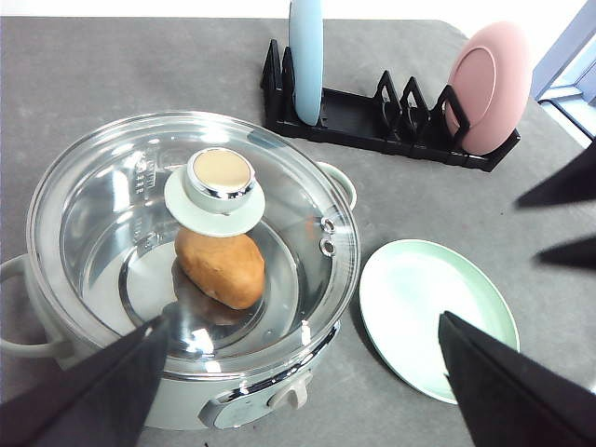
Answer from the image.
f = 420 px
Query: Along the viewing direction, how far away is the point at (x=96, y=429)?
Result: roughly 88 mm
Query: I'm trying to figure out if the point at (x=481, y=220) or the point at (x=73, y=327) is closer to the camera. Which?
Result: the point at (x=73, y=327)
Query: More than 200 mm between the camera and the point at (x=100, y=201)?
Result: yep
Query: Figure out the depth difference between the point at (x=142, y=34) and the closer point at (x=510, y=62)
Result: roughly 106 mm
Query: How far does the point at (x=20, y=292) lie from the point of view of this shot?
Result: roughly 391 mm
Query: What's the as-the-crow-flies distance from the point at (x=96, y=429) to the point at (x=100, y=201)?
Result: roughly 301 mm
